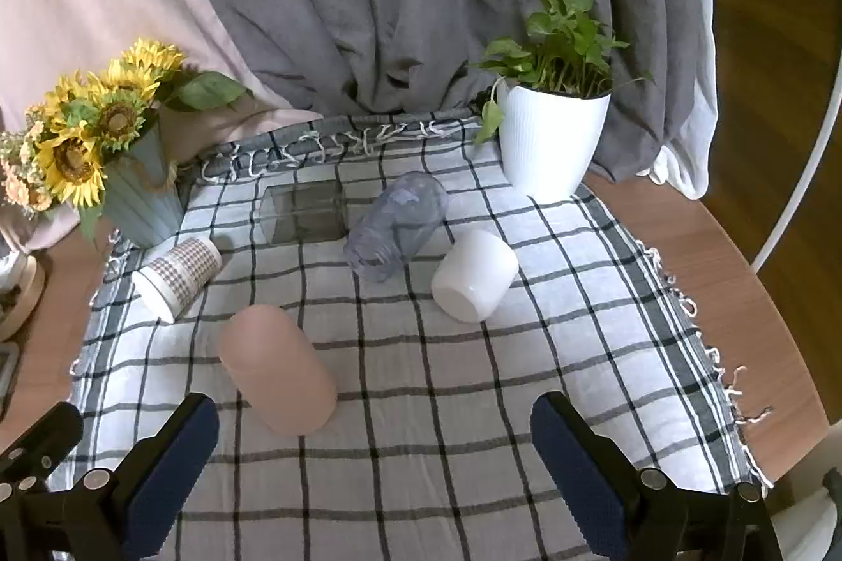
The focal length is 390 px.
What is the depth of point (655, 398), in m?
0.279
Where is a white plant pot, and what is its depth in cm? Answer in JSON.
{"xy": [547, 132], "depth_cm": 37.8}
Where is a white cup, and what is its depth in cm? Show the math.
Location: (472, 279)
Edge pixels: (449, 314), (499, 238)
Size in pixels = √((499 - 449)² + (314 - 238)²) = 91 px
True size ≈ 8.3 cm
Distance = focal length × true size / size in pixels = 390 × 8.3 / 91 = 35.6 cm
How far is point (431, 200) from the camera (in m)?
0.401
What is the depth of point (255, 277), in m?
0.436
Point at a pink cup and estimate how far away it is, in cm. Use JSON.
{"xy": [270, 359], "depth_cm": 24.6}
